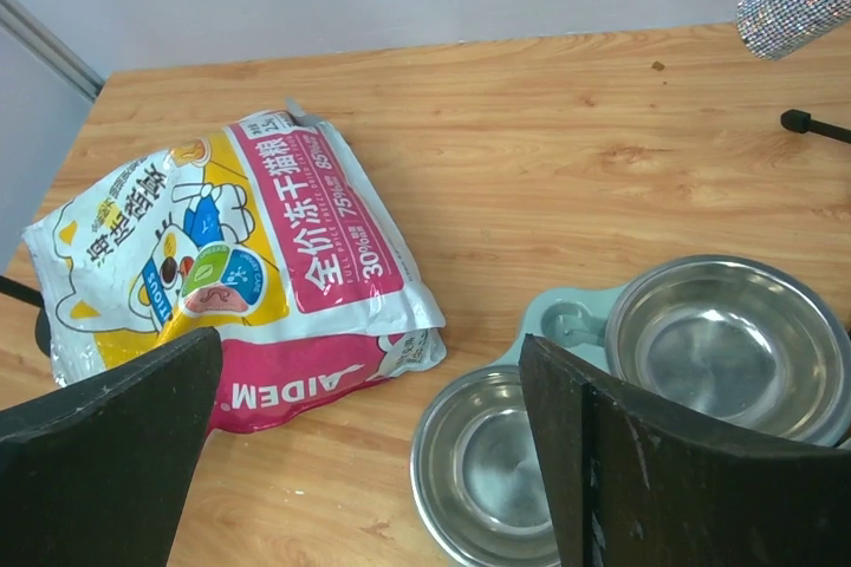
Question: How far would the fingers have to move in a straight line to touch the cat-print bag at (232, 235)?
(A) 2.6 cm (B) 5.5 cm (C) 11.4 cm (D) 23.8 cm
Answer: (D)

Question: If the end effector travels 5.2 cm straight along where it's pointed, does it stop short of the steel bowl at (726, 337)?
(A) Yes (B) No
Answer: (A)

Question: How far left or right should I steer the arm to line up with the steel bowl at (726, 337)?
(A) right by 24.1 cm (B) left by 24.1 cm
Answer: (A)

